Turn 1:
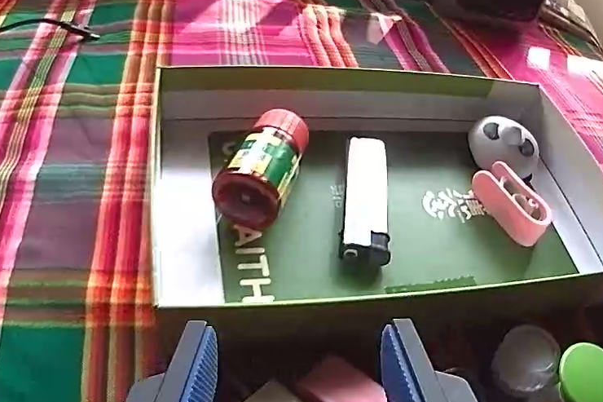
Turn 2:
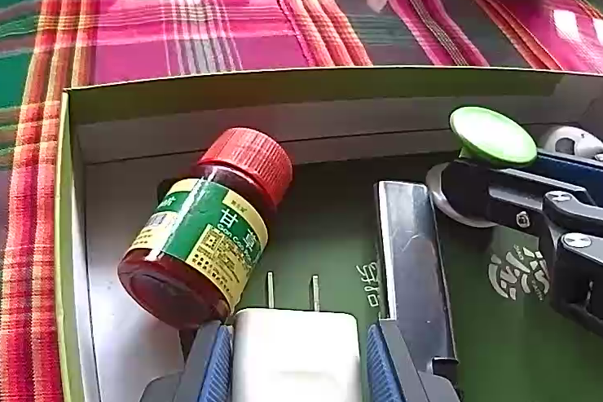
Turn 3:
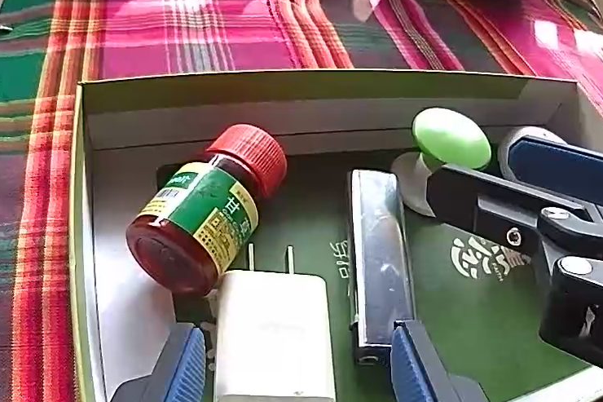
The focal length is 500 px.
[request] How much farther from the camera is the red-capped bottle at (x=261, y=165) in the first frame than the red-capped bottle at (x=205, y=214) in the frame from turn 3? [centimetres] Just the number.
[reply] 6.7
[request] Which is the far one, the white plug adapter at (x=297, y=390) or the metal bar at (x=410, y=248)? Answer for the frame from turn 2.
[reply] metal bar
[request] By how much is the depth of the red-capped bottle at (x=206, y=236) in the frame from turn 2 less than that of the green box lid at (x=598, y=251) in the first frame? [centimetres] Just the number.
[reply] 13.1
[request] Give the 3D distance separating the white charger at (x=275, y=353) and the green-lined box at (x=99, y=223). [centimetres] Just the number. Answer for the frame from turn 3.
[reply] 8.1
